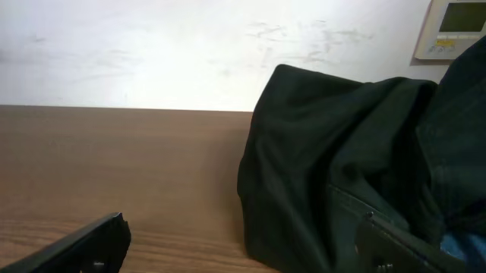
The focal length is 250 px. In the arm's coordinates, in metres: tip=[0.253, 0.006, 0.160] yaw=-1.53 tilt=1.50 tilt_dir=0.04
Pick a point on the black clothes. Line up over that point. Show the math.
Black clothes: at (333, 152)
Going straight down, the gripper lands: below the image
Gap right in the image ≈ 0.093 m
Gap up in the image ≈ 0.143 m
Image right, in the arm's axes = (cos(yaw), sin(yaw)) = (cos(-1.53), sin(-1.53)) = (0.041, -0.999)
Image up, in the arm's axes = (-sin(yaw), cos(yaw)) = (0.999, 0.041)
Move = gap right × image right + gap up × image up = 0.093 × (0.041, -0.999) + 0.143 × (0.999, 0.041) = (0.147, -0.087) m
Goal = tip + move = (0.253, 0.006) + (0.147, -0.087) = (0.400, -0.081) m
Length of the move = √(0.147² + (-0.087)²) = 0.171 m
Lined up already (within 0.02 m)? 0.171 ≥ 0.02, so no
